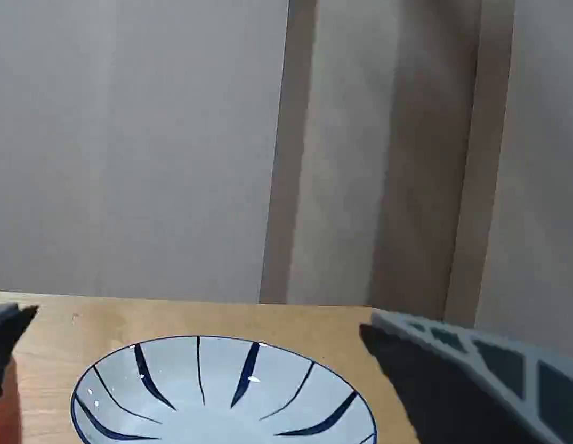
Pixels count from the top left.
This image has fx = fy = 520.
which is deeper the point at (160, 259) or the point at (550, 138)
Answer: point at (550, 138)
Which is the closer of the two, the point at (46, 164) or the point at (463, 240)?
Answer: point at (46, 164)
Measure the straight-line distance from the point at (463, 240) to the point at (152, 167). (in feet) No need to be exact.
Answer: 4
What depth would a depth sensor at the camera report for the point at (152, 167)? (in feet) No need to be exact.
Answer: 5
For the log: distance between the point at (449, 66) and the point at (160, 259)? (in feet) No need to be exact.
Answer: 4
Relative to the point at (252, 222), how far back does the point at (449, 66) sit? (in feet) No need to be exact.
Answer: 1
